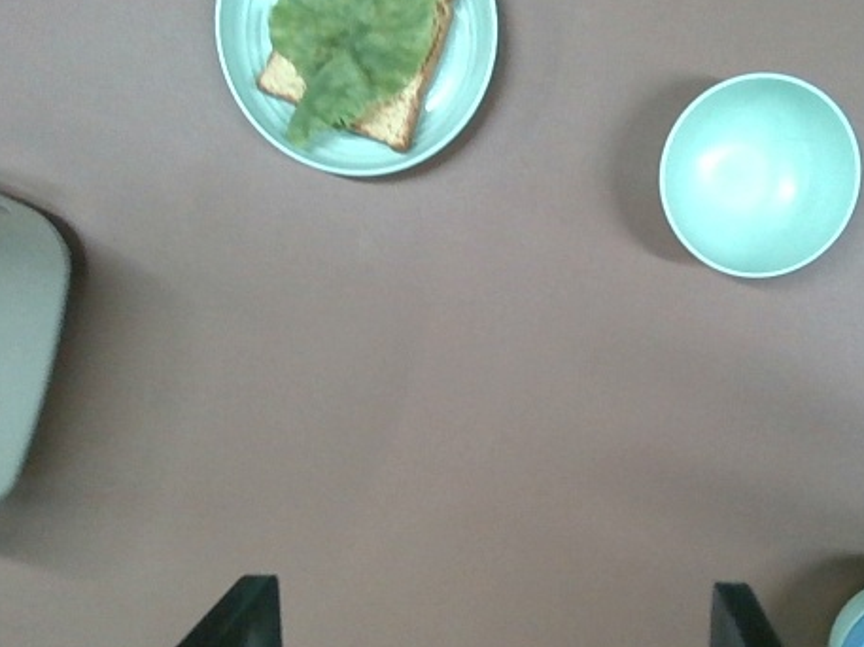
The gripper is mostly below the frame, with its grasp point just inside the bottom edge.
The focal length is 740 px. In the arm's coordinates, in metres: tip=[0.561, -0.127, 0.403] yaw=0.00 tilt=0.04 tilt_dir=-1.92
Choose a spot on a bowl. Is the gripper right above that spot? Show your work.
Bowl: pixel (760, 156)
Where the gripper would land: (538, 356)
Gap right in the picture ≈ 0.164 m
Gap up in the picture ≈ 0.148 m
Picture right, in the arm's axes = (cos(yaw), sin(yaw)) = (cos(0.00), sin(0.00)) = (1.000, 0.000)
Picture up, in the arm's axes = (-sin(yaw), cos(yaw)) = (0.000, 1.000)
Move = gap right × picture right + gap up × picture up = 0.164 × (1.000, 0.000) + 0.148 × (0.000, 1.000) = (0.164, 0.148) m
Goal = tip + move = (0.561, -0.127) + (0.164, 0.148) = (0.725, 0.021) m
Distance to move = √(0.164² + 0.148²) = 0.221 m
Lined up (within 0.02 m)? 0.221 ≥ 0.02, so no
